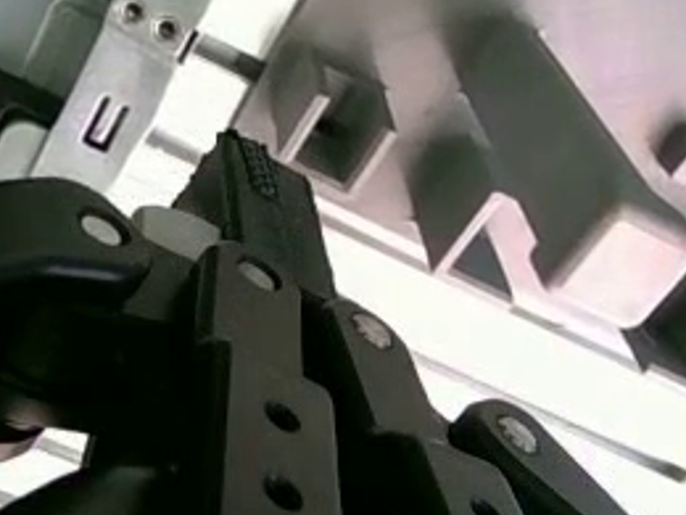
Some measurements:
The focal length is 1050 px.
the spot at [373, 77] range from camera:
37.6 cm
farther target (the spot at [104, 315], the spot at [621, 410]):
The spot at [621, 410]
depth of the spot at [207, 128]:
38.6 cm
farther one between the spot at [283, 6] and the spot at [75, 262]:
The spot at [283, 6]
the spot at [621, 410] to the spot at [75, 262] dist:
40.4 cm
